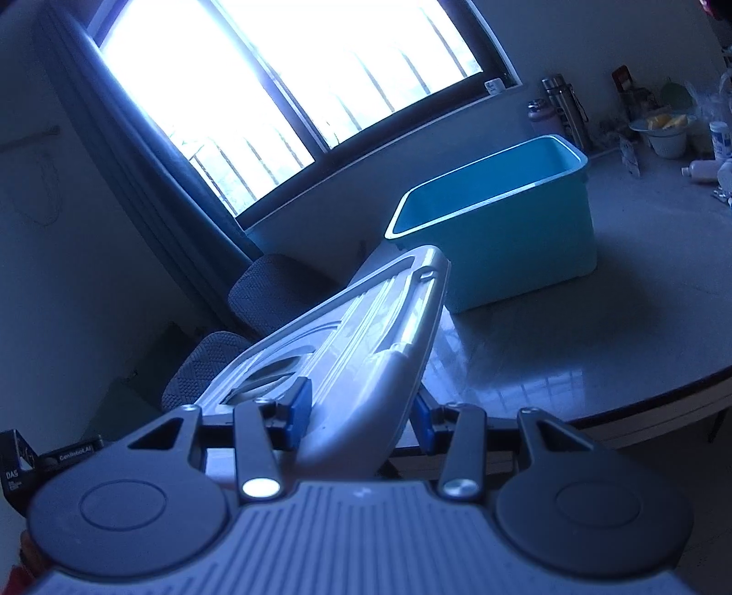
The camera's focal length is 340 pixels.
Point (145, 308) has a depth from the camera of 151.8 centimeters.
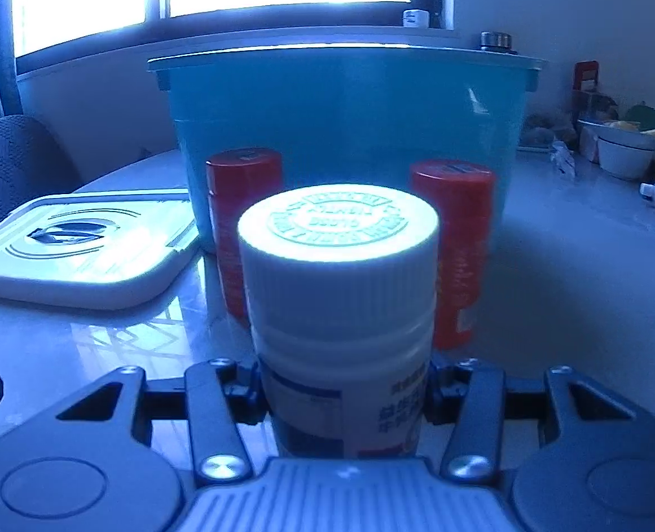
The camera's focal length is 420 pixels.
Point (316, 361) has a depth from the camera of 7.9 centimeters.
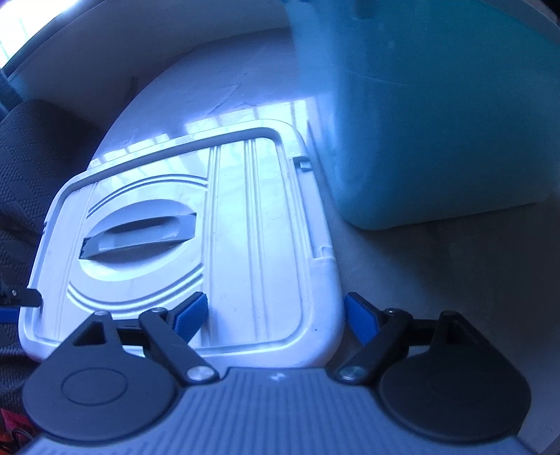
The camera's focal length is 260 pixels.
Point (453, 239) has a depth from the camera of 17.1 centimeters.
